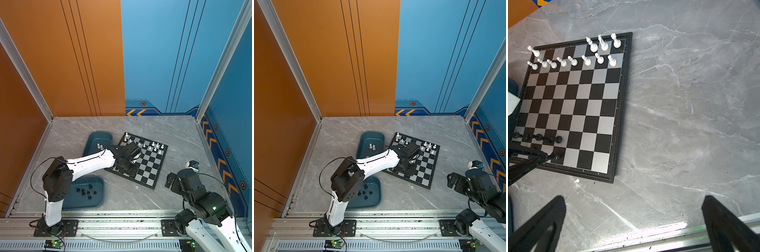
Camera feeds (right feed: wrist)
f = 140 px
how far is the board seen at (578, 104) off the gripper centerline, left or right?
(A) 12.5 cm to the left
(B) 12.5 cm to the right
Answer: A
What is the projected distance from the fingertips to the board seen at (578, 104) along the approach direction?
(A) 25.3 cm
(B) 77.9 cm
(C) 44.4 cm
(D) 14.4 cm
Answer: A
